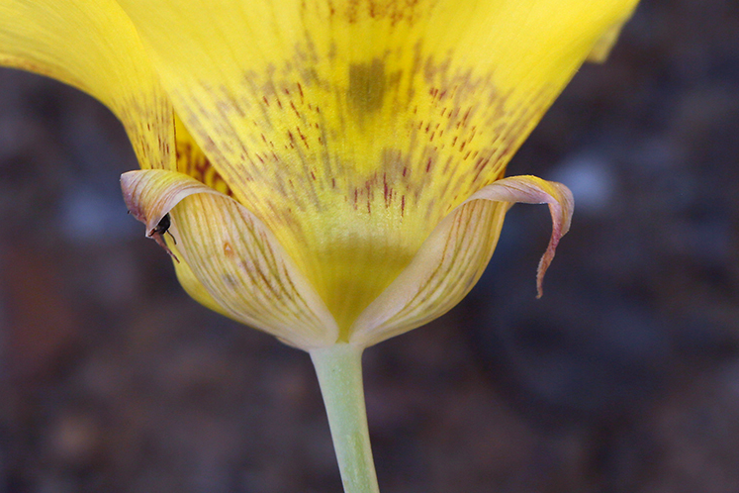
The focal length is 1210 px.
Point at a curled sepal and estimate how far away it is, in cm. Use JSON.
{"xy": [460, 256], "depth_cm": 9.3}
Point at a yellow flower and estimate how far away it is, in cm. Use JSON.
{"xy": [321, 89], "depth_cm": 9.2}
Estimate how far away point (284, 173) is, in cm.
9.4
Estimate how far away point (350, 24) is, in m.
0.090
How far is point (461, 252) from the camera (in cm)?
9.3
